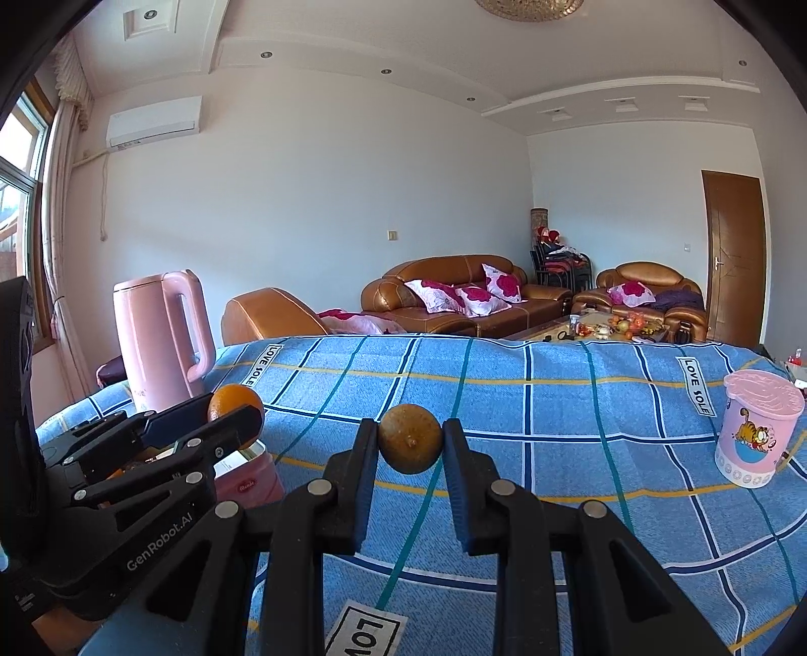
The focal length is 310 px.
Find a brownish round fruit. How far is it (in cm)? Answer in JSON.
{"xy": [410, 436], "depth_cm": 10.9}
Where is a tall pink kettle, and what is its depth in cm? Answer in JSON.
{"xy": [164, 372], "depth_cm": 36.0}
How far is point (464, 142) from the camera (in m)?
3.06
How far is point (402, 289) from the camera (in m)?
2.47
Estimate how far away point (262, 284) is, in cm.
217.2
